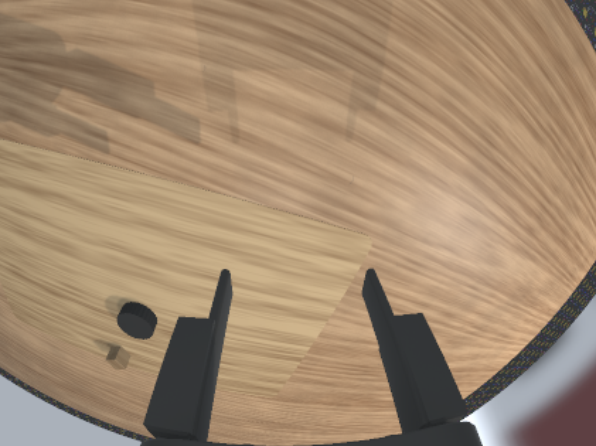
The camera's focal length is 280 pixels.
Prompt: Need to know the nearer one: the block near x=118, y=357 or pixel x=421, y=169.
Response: pixel x=421, y=169

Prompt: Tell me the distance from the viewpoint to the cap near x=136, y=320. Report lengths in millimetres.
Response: Approximately 251 mm.

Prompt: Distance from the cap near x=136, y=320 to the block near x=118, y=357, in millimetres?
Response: My estimate is 99 mm.

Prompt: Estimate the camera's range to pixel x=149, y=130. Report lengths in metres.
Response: It's 0.183 m away.

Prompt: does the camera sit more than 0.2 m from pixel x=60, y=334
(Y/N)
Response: Y

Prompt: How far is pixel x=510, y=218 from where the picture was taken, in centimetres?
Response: That's 25.2 cm.

